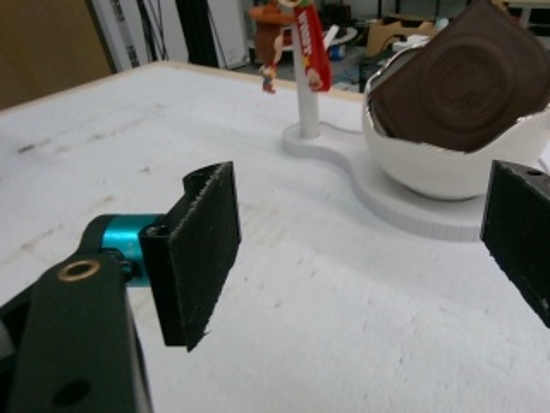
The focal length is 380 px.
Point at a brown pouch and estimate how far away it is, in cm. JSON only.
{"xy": [475, 81], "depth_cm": 24.1}
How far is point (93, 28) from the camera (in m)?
1.725
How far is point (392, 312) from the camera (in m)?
0.221
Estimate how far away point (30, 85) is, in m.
1.584
